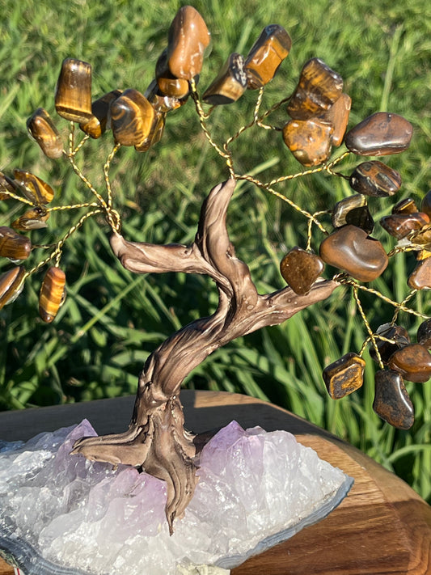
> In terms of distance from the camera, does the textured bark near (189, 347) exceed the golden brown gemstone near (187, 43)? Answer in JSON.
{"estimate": true}
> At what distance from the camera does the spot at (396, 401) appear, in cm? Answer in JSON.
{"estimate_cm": 30.7}
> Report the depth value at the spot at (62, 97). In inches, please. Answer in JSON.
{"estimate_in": 11.1}
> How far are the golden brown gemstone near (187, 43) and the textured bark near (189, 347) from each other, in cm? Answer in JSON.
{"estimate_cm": 9.5}
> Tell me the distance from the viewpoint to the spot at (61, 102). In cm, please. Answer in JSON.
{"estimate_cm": 28.4}
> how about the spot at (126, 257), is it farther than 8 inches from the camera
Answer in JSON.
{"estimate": true}
